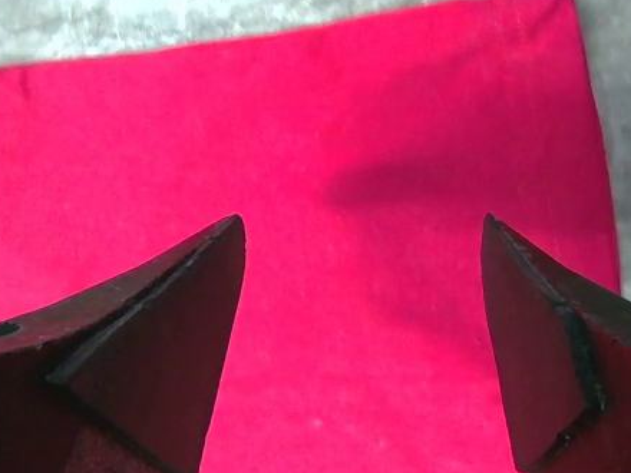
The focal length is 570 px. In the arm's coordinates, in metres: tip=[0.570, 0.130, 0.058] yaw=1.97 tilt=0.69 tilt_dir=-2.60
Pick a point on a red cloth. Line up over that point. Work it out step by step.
Red cloth: pixel (363, 141)
Going straight down, the gripper lands at: (379, 193)
Error right in the picture ~ -0.005 m
Error up in the picture ~ 0.017 m
Picture right, in the arm's axes = (cos(yaw), sin(yaw)) = (cos(1.97), sin(1.97)) = (-0.389, 0.921)
Picture up, in the arm's axes = (-sin(yaw), cos(yaw)) = (-0.921, -0.389)
Move = error right * picture right + error up * picture up = -0.005 * (-0.389, 0.921) + 0.017 * (-0.921, -0.389) = (-0.014, -0.011) m
Goal = tip + move = (0.570, 0.130) + (-0.014, -0.011) = (0.556, 0.119) m
Distance to move = sqrt((-0.014)**2 + (-0.011)**2) = 0.018 m
Already lined up (within 0.02 m)? 0.018 < 0.02, so yes
